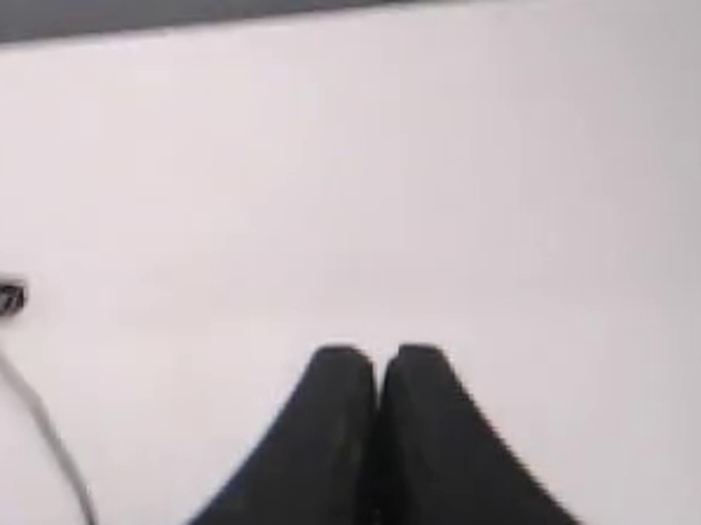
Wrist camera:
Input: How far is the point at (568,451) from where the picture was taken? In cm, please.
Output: about 46.8 cm
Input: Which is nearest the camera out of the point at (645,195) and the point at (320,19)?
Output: the point at (645,195)
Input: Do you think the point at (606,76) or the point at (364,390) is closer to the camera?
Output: the point at (364,390)
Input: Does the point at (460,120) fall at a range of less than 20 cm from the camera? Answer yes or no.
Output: no
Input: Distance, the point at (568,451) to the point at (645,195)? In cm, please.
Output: about 13.7 cm
